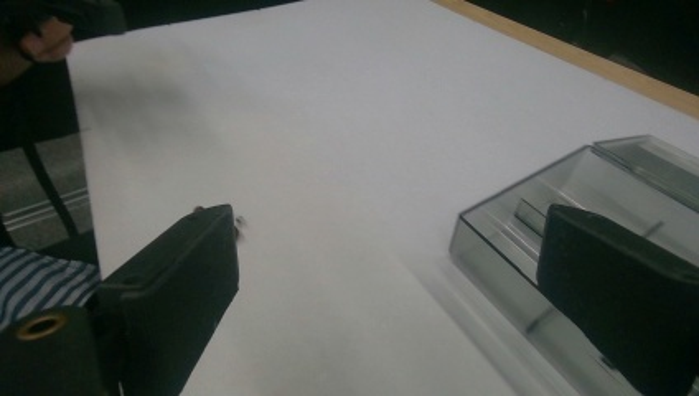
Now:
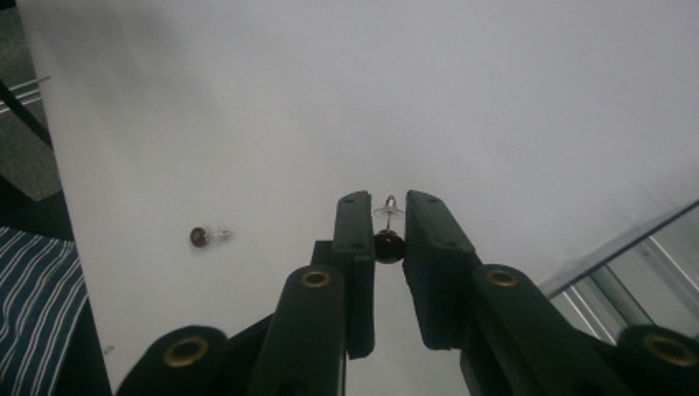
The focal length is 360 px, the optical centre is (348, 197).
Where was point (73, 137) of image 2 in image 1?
[101, 163]
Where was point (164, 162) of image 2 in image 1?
[172, 175]
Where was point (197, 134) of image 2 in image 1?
[200, 158]
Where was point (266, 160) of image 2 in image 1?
[254, 171]
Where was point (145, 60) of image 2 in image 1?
[164, 117]
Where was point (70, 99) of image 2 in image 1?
[102, 142]
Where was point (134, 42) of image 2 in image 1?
[156, 108]
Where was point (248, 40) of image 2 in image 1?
[242, 104]
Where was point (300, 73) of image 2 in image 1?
[282, 120]
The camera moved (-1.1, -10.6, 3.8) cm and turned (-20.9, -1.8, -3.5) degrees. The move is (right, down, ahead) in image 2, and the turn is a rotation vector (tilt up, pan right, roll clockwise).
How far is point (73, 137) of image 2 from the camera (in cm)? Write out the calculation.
Same point in image 1: (101, 163)
Lens distortion: small
Without the rotation = (101, 163) rotated by (20.9, 1.8, 3.5) degrees = (97, 5)
Disparity in y = 5 − 137 = -132 px
Pixels from centre = 5 − 197 = -192 px
Depth = (focal length × move down − pixels from centre × move ahead) ÷ disparity = (360 × (-10.6) − (-192) × 3.8) ÷ (-132) = (-3816 − (-729.6)) ÷ (-132) = -3086.4 ÷ (-132) = 23.4 cm
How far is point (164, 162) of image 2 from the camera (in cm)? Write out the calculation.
Same point in image 1: (172, 175)
Lens distortion: small
Without the rotation = (172, 175) rotated by (20.9, 1.8, 3.5) degrees = (175, 23)
Disparity in y = 23 − 162 = -139 px
Pixels from centre = 23 − 197 = -174 px
Depth = (focal length × move down − pixels from centre × move ahead) ÷ disparity = (360 × (-10.6) − (-174) × 3.8) ÷ (-139) = (-3816 − (-661.2)) ÷ (-139) = -3154.8 ÷ (-139) = 22.7 cm
